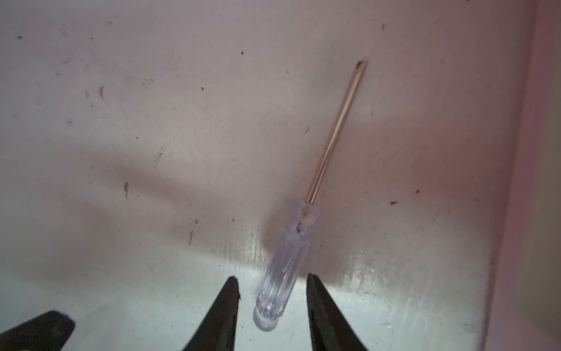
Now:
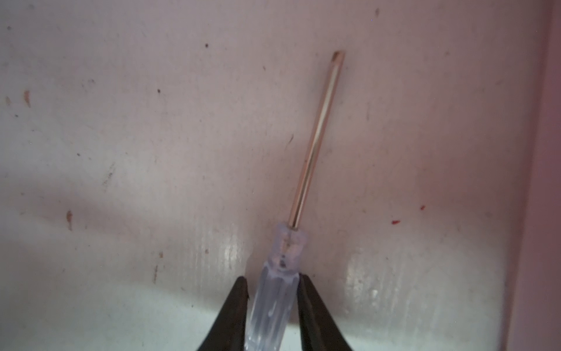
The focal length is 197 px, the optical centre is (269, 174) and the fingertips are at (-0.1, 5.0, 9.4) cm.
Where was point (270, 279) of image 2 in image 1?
[287, 240]
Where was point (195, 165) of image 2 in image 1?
[227, 149]
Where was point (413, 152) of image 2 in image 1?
[410, 144]
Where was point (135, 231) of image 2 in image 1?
[176, 201]
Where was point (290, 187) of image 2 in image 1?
[304, 170]
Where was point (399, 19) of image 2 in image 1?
[402, 32]
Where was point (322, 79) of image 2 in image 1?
[346, 83]
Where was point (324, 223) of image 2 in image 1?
[332, 201]
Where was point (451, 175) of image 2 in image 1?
[444, 164]
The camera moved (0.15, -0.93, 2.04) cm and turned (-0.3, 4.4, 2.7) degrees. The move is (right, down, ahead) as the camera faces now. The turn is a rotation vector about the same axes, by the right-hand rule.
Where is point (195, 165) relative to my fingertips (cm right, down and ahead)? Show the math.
Match in image 1: (227, 149)
Lens distortion: small
With the camera's turn undone = (227, 149) rotated by (0.3, -4.4, -2.7) degrees = (210, 150)
Disparity in x = 210 − 195 = 15 px
Pixels from centre = 210 − 269 = -59 px
Depth = (focal length × move right − pixels from centre × move ahead) ÷ disparity = (197 × 0.15 − (-59) × 2.04) ÷ 15 = (29.55 − (-120.36)) ÷ 15 = 149.91 ÷ 15 = 10.0 cm
Right of the camera = (x − centre x) × depth ÷ focal length = (195 − 269) × 10.0 ÷ 197 = -3.8 cm
Down from the camera = (y − centre y) × depth ÷ focal length = (165 − 174) × 10.0 ÷ 197 = -0.5 cm
From the fingertips = (right, down, depth) − fingertips = (-3.8, -0.5, 10.0) − (-0.1, 5.0, 9.4) = (-3.7, -5.5, 0.6) cm
Is that point where the fingertips would close? no
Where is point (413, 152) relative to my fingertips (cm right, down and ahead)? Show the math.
Match in image 1: (410, 144)
Lens distortion: small
With the camera's turn undone = (410, 144) rotated by (0.3, -4.4, -2.7) degrees = (387, 138)
Disparity in x = 387 − 413 = -26 px
Pixels from centre = 387 − 269 = 118 px
Depth = (focal length × move right − pixels from centre × move ahead) ÷ disparity = (197 × 0.15 − 118 × 2.04) ÷ (-26) = (29.55 − 240.72) ÷ (-26) = -211.17 ÷ (-26) = 8.1 cm
Right of the camera = (x − centre x) × depth ÷ focal length = (413 − 269) × 8.1 ÷ 197 = 5.9 cm
Down from the camera = (y − centre y) × depth ÷ focal length = (152 − 174) × 8.1 ÷ 197 = -0.9 cm
From the fingertips = (right, down, depth) − fingertips = (5.9, -0.9, 8.1) − (-0.1, 5.0, 9.4) = (6.0, -5.9, -1.3) cm
Is that point where the fingertips would close? no
